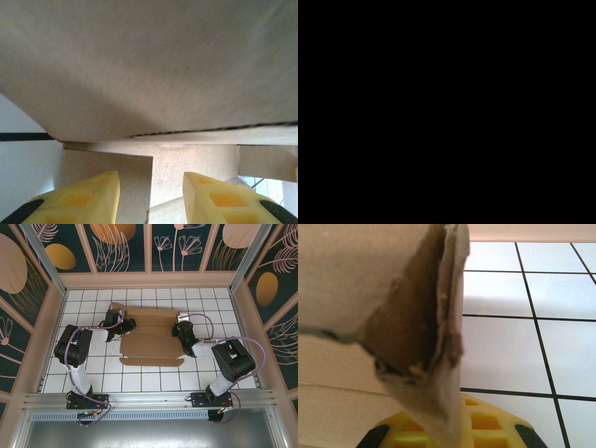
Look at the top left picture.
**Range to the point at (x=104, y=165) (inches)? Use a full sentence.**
The range from the camera to the point at (x=104, y=165) is 3.9 in.

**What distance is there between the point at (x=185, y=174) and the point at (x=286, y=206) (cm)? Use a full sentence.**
The segment joining the point at (x=185, y=174) and the point at (x=286, y=206) has a length of 64.4 cm.

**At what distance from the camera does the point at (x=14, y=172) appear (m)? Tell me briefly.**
The depth of the point at (x=14, y=172) is 0.084 m.

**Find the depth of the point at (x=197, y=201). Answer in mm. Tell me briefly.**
The point at (x=197, y=201) sits 68 mm from the camera.

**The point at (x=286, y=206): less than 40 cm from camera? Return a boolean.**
False

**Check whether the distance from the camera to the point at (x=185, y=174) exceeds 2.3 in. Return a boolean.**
True

